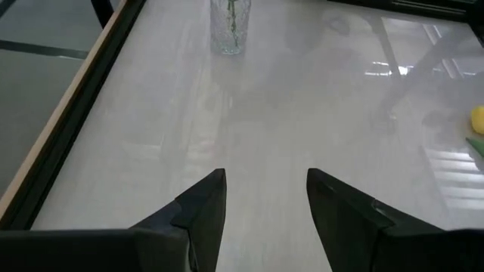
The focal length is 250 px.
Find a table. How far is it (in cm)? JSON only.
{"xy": [261, 199], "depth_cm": 31.6}
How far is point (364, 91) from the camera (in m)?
0.438
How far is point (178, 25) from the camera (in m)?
0.457
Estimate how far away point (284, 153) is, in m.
0.353
